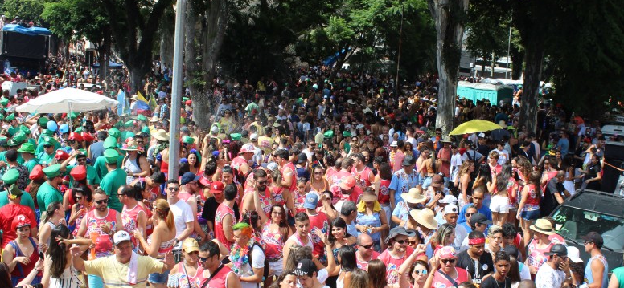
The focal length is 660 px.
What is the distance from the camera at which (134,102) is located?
19967 mm

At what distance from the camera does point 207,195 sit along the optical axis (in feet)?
29.4

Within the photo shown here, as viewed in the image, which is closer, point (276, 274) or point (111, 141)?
point (276, 274)

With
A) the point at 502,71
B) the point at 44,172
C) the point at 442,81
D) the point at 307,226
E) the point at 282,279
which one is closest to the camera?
the point at 282,279

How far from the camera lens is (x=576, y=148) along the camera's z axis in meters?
19.4

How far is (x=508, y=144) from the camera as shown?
15.0 m

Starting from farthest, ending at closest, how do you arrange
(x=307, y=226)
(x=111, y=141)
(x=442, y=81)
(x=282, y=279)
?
(x=442, y=81), (x=111, y=141), (x=307, y=226), (x=282, y=279)

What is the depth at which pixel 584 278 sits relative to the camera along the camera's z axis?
269 inches

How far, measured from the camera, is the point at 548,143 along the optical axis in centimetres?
2097

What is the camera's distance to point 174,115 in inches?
419

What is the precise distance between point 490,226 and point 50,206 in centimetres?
470

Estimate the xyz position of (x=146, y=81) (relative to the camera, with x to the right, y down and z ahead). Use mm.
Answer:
(-8248, -3133, 33418)

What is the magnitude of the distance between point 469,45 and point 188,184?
82.3 feet

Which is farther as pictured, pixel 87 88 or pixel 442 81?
pixel 87 88

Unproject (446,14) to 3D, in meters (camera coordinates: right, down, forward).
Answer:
(3.83, -3.68, 18.74)

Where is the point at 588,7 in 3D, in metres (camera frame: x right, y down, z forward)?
(7.96, -3.94, 18.85)

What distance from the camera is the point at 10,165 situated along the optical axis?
9.89 metres

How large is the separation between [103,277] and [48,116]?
1330 cm

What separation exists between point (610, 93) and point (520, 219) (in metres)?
12.9

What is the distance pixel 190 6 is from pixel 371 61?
18.9 m

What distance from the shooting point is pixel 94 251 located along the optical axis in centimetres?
720

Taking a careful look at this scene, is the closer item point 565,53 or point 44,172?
point 44,172

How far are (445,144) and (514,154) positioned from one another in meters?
3.24
